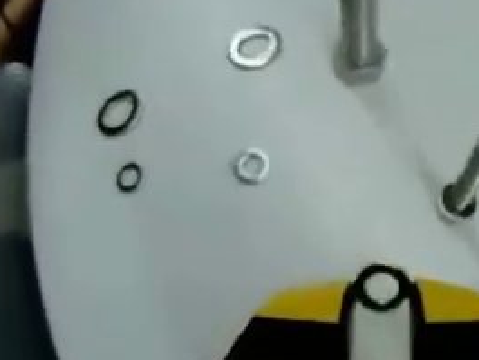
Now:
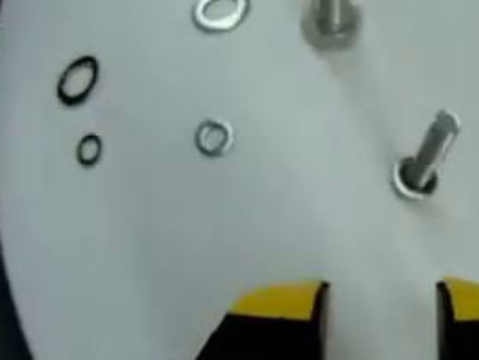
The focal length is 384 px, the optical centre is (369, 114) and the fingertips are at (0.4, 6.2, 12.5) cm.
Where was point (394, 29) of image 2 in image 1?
[419, 60]
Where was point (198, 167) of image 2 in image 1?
[237, 194]
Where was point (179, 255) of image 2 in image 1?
[218, 274]
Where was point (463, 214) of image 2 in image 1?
out of view
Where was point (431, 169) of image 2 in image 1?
[471, 192]
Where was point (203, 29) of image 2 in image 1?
[237, 66]
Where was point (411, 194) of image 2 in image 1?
[452, 216]
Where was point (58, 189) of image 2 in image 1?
[98, 213]
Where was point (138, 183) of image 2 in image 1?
[178, 209]
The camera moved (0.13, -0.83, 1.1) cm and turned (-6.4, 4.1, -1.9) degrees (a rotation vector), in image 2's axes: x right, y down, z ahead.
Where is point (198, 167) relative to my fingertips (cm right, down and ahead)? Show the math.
In image 1: (237, 194)
Lens distortion: large, but it mostly cancels out here
Without the rotation = (237, 194) rotated by (6.4, -4.1, 1.9) degrees = (206, 147)
Disparity in y = 147 − 167 = -20 px
Pixels from centre = 147 − 114 = 33 px
Depth = (focal length × move down − pixels from centre × move ahead) / disparity = (384 × (-0.83) − 33 × 1.1) / (-20) = (-318.72 − 36.3) / (-20) = -355.02 / (-20) = 17.8 cm
Right of the camera ≈ -8.5 cm
Down from the camera ≈ 2.6 cm
From the fingertips = (right, down, depth) − fingertips = (-8.5, 2.6, 17.8) − (0.4, 6.2, 12.5) = (-8.9, -3.6, 5.3) cm
Between the fingers? no
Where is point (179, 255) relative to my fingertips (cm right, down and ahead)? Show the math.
In image 1: (218, 274)
Lens distortion: large, but it mostly cancels out here
Without the rotation = (218, 274) rotated by (6.4, -4.1, 1.9) degrees = (187, 224)
Disparity in y = 224 − 255 = -31 px
Pixels from centre = 224 − 114 = 110 px
Depth = (focal length × move down − pixels from centre × move ahead) / disparity = (384 × (-0.83) − 110 × 1.1) / (-31) = (-318.72 − 121) / (-31) = -439.72 / (-31) = 14.2 cm
Right of the camera ≈ -8.1 cm
Down from the camera ≈ 6.0 cm
From the fingertips = (right, down, depth) − fingertips = (-8.1, 6.0, 14.2) − (0.4, 6.2, 12.5) = (-8.5, -0.2, 1.7) cm
Between the fingers? no
